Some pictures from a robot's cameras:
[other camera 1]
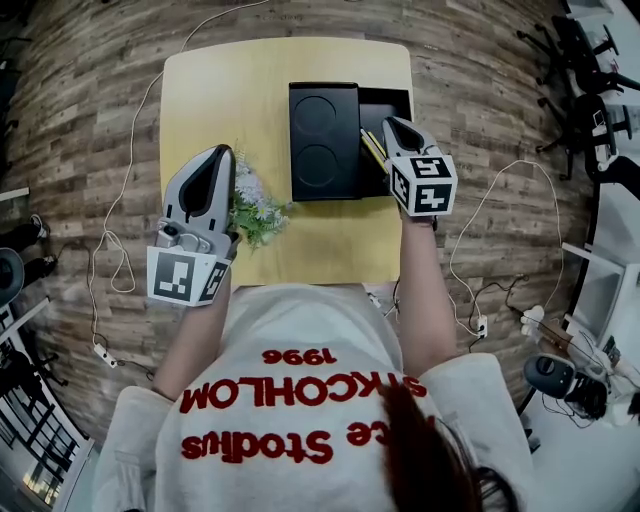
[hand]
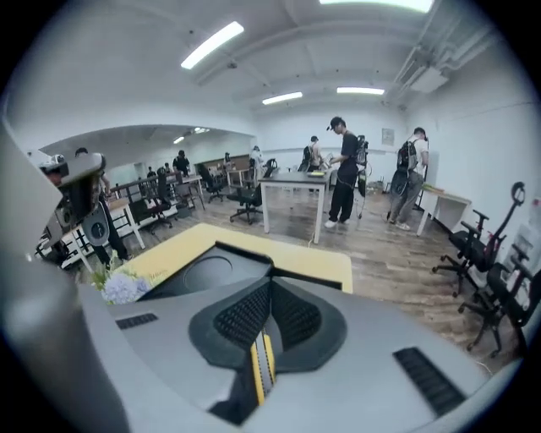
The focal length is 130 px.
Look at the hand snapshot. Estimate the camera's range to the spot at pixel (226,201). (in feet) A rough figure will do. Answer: 11
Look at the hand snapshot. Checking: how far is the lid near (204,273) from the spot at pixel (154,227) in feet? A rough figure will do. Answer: 10
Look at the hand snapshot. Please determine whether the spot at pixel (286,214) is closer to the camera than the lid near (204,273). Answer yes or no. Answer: no
